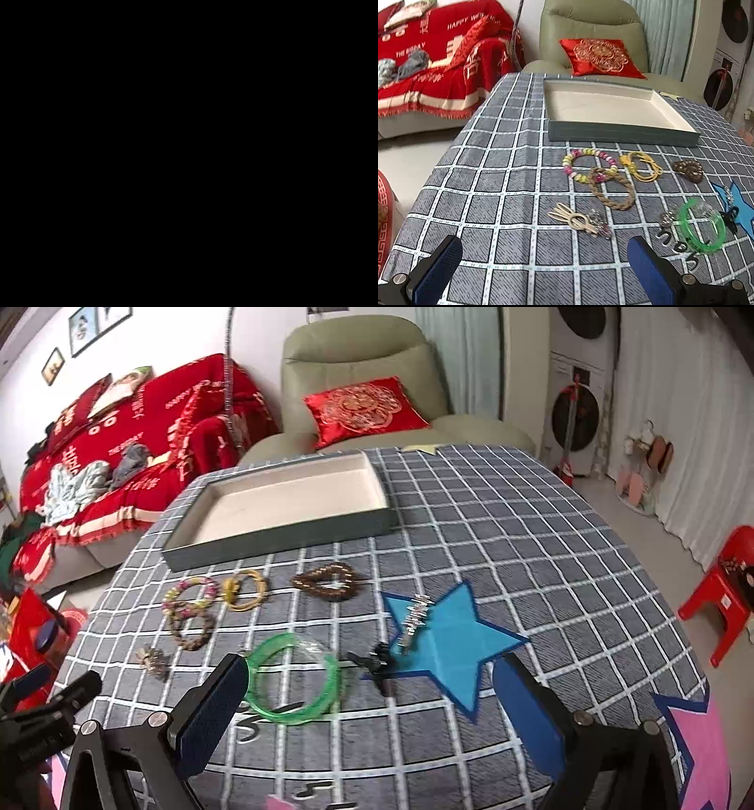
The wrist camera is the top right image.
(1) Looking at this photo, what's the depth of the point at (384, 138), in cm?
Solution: 95.4 cm
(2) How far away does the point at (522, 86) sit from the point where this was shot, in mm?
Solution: 473 mm
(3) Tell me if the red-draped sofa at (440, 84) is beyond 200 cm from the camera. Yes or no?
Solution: no
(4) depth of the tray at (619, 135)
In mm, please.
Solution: 301 mm
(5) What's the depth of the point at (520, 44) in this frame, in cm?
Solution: 138.8 cm
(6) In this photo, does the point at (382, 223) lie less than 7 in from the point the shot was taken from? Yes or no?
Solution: no
